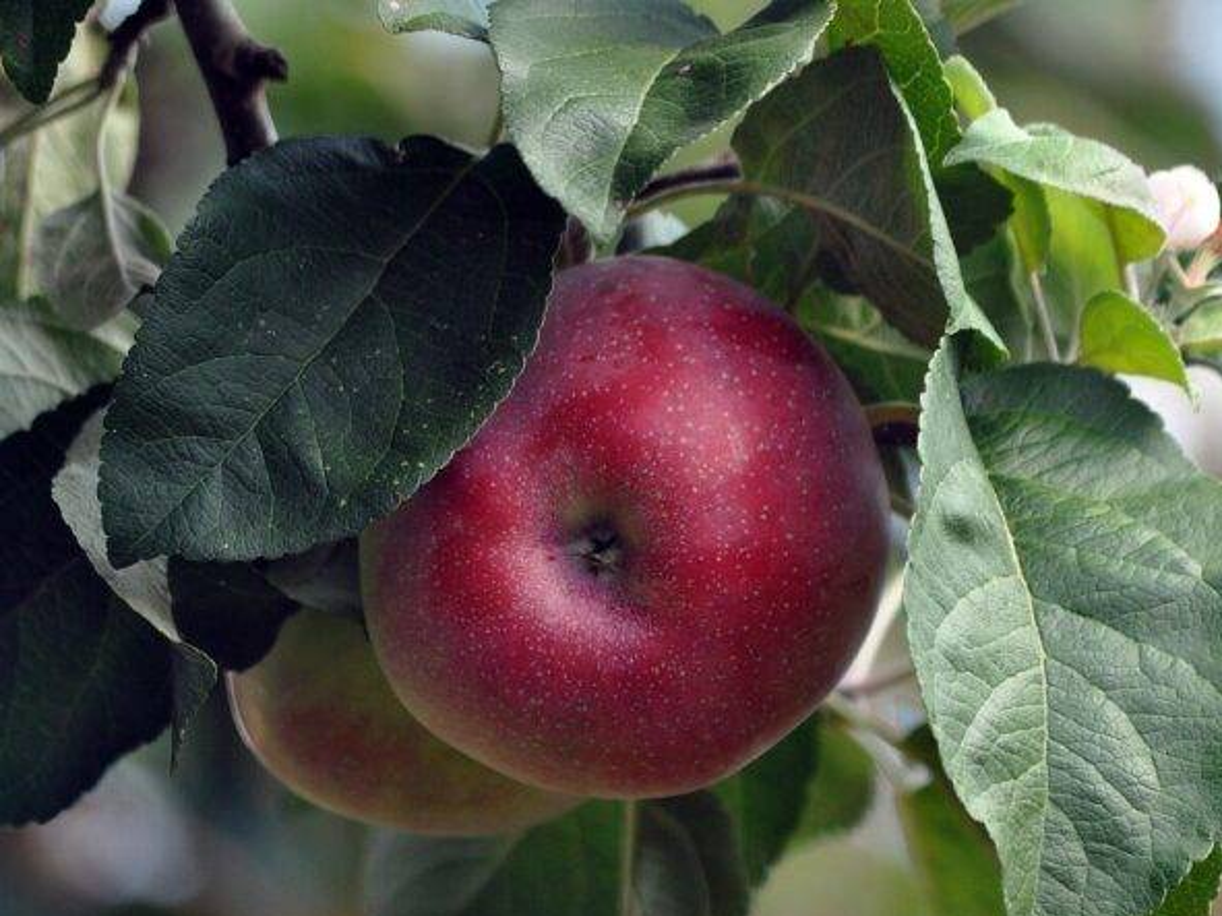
Q1. Is the partially hidden green apple at (369,739) at a shallower depth than the green leaf at (1092,646)?
(1) No
(2) Yes
A1. (1)

Q2. Less than 1 metre from the camera: is that where the spot at (398,174) is?
(1) Yes
(2) No
A2. (1)

Q3. Kindly provide the distance between the green leaf at (1092,646) and the ripe red apple at (639,542).
(1) 0.07 metres
(2) 0.10 metres
(3) 0.04 metres
A3. (1)

